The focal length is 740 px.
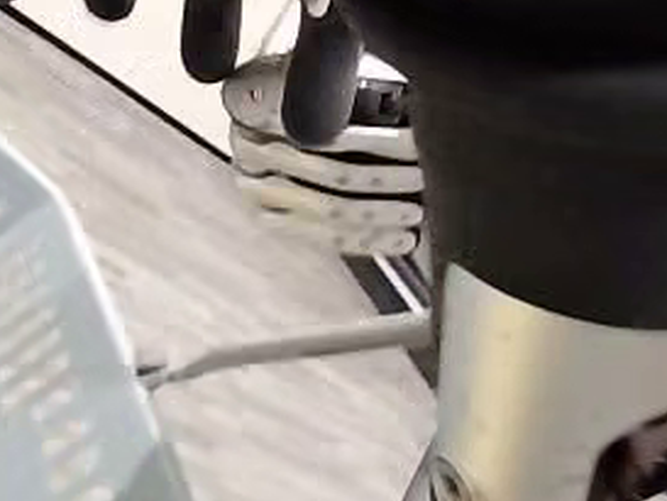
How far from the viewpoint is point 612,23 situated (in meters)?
0.07

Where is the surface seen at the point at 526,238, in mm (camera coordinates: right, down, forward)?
(23, -2, 98)

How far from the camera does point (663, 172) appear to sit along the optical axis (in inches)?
3.36

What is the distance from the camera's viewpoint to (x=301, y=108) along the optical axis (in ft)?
0.52

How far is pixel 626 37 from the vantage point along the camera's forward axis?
0.238 ft

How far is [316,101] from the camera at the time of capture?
0.16m

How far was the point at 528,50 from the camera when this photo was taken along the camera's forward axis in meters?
0.07

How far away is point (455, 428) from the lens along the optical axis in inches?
5.39

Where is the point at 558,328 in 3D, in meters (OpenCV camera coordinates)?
(0.029, 0.010, 0.109)

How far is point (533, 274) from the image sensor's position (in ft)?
0.34

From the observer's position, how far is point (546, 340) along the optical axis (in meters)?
0.11

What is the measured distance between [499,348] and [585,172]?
0.04 meters

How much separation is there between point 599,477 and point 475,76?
0.08 metres

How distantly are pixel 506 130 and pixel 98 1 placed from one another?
13.1cm

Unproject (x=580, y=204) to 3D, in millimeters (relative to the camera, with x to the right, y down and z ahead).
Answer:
(27, -6, 91)
